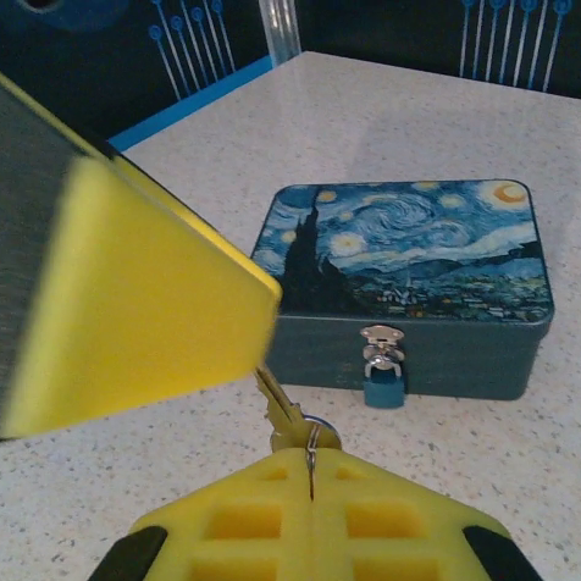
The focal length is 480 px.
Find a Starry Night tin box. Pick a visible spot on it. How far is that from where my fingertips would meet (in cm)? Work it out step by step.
Where the fingertips would meet: at (312, 475), depth ≈ 9.3 cm
Starry Night tin box: at (416, 283), depth ≈ 26.6 cm
Ahead = object depth − fingertip depth = 26.6 − 9.3 = 17.3 cm
Right of the fingertips ≈ 6.0 cm
Down from the fingertips ≈ -4.2 cm
Straight-line distance = √(ahead² + right² + down²) = √(17.3² + 6.0² + (-4.2)²) = 18.8 cm
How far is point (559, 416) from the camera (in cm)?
27.8
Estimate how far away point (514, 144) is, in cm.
48.4
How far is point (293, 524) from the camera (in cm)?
6.4
